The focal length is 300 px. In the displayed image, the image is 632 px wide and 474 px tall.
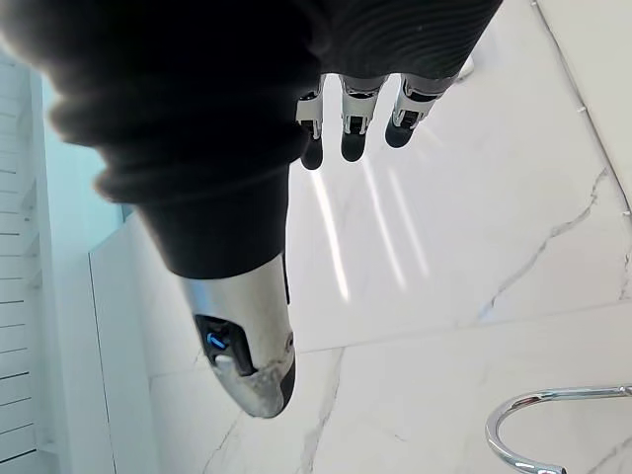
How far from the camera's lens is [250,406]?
8.4 centimetres

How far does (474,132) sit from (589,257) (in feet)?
1.14

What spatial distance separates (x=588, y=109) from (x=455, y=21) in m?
0.75

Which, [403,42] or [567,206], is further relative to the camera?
[567,206]

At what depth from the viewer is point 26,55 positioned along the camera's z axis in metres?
0.04

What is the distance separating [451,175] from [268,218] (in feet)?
2.54

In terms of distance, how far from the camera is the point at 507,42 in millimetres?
654

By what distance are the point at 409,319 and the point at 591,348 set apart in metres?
0.35

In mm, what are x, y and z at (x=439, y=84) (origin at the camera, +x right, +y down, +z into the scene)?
(49, -61, 110)

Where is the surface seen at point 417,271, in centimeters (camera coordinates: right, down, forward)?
(28.0, 5.7, 76.7)

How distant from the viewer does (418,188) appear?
771 millimetres

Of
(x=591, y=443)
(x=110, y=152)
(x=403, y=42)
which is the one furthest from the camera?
(x=591, y=443)

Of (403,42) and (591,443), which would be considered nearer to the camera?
(403,42)

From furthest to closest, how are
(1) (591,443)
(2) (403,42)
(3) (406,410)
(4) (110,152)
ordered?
(3) (406,410), (1) (591,443), (2) (403,42), (4) (110,152)

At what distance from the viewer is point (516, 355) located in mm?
639

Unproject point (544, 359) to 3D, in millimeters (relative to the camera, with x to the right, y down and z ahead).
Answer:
(486, 229, 611)

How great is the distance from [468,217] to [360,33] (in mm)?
736

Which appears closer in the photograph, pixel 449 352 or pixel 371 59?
pixel 371 59

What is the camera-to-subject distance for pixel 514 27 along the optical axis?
643mm

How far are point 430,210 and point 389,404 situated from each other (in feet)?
1.72

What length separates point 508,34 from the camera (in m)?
0.65

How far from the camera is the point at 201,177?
0.160ft

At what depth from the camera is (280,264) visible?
0.222ft
